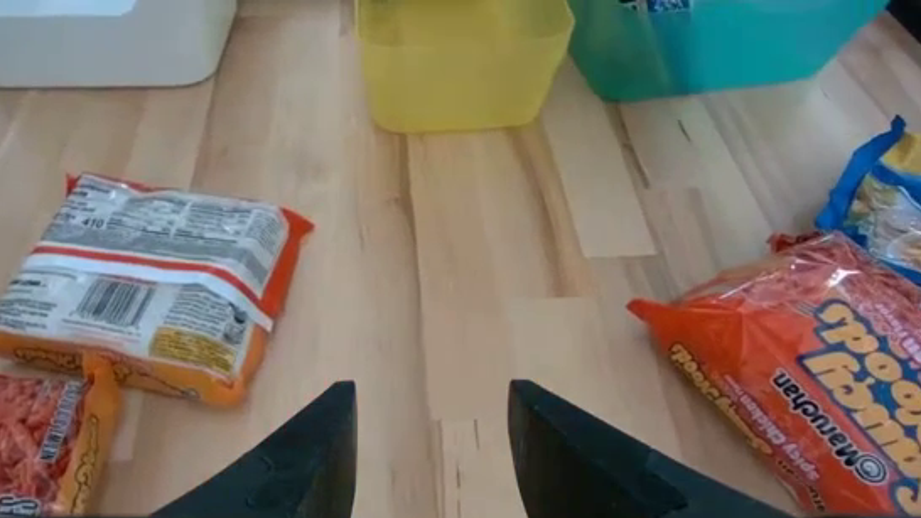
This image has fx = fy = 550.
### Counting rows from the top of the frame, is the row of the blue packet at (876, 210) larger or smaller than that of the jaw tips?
smaller

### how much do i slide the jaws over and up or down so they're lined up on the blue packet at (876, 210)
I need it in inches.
9.7 to the right, 0.1 up

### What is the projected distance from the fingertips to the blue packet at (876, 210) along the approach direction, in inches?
7.5

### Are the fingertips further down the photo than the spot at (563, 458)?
no

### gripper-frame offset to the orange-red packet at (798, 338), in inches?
6.2 to the right, 1.4 down, 4.3 forward

